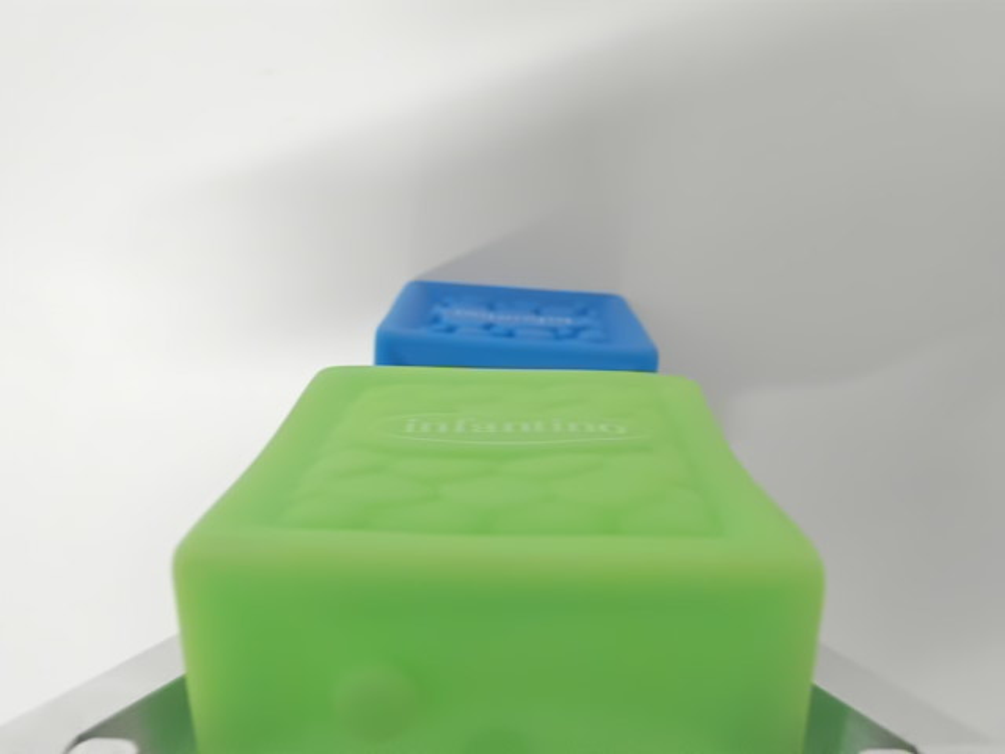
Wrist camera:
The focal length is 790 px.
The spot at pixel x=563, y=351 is 5 centimetres above the table.
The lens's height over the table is 19 centimetres.
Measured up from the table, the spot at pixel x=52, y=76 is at 0 centimetres.
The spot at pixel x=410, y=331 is 5 centimetres above the table.
